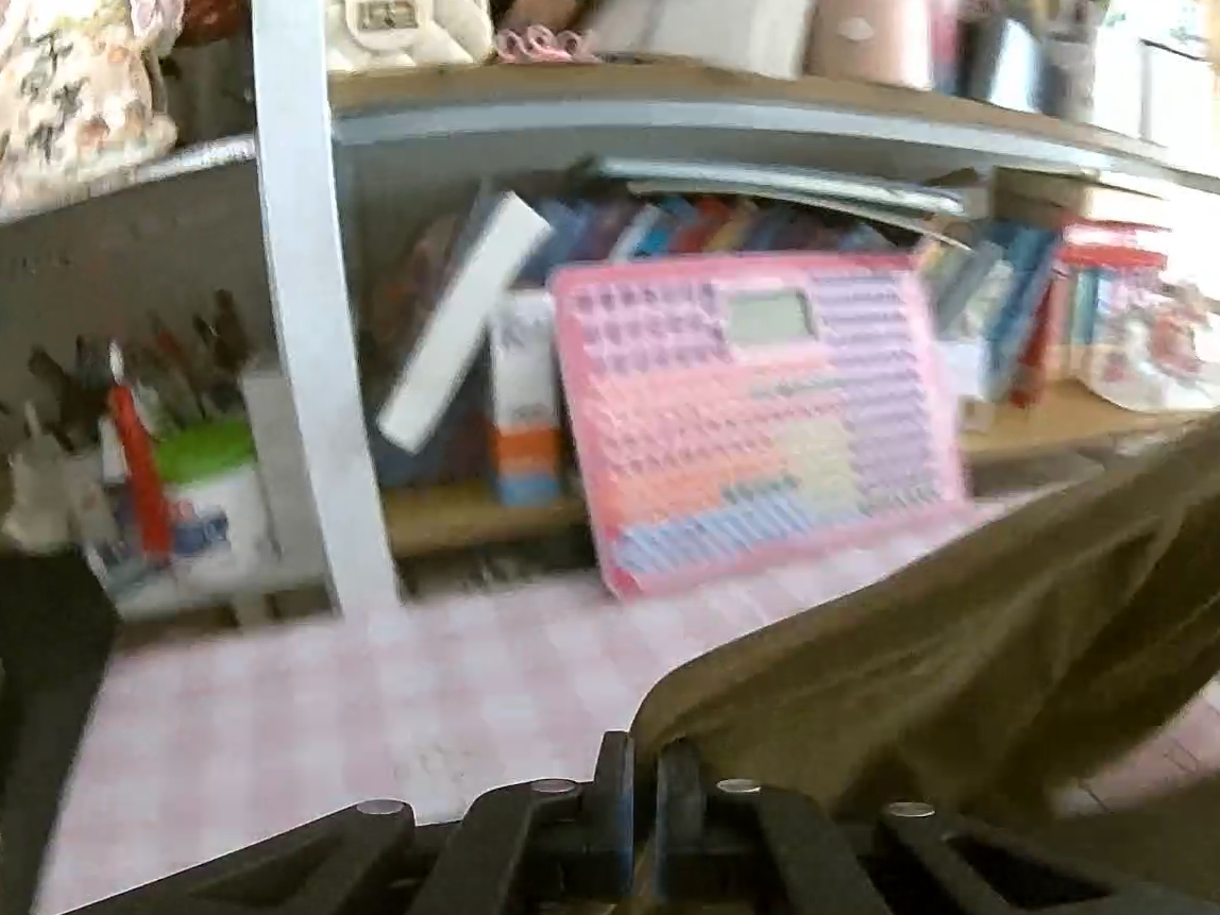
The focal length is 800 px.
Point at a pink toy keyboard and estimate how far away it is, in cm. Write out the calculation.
Pixel: (760, 407)
Endpoints: (732, 255), (790, 555)
Apparent size = √((790 - 732)² + (555 - 255)²) = 306 px
Real size ≈ 21.6 cm
Distance from the camera = focal length × real size / apparent size = 800 × 21.6 / 306 = 56.5 cm
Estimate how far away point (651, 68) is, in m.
0.432
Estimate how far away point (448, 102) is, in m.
0.456
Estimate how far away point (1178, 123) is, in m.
0.545
